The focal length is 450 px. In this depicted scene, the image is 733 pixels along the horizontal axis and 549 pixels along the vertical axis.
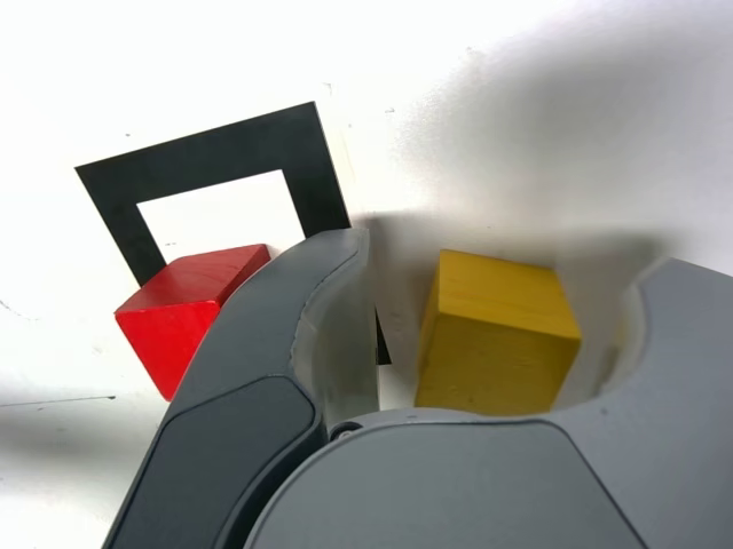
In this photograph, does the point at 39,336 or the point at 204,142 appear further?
the point at 39,336

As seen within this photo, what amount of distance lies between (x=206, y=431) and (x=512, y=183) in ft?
0.384

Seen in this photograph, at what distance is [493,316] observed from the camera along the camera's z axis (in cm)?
12.6

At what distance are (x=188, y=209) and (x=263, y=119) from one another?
0.047 meters

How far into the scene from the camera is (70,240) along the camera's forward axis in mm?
184

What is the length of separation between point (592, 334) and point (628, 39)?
98mm

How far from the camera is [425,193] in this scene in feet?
0.492

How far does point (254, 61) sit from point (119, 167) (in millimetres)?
67

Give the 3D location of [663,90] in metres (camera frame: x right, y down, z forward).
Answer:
(0.084, -0.052, 0.124)

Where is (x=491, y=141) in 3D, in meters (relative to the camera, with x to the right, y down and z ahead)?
(0.040, -0.042, 0.138)

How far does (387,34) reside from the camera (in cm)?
12.9

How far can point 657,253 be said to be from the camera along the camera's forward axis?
147 mm

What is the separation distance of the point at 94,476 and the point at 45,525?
0.090 metres

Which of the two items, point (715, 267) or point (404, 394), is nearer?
point (715, 267)

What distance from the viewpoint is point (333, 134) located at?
14.5 centimetres

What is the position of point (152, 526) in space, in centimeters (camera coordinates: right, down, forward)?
(-2.7, 3.3, 5.8)

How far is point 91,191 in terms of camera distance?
0.560 ft

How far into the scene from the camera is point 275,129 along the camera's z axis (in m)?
0.147

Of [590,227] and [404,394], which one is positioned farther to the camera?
[404,394]

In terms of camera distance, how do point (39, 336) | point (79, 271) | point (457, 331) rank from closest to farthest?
point (457, 331) < point (79, 271) < point (39, 336)

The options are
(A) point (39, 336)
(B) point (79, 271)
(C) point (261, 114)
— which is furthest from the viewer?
(A) point (39, 336)

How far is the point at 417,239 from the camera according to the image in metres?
0.159
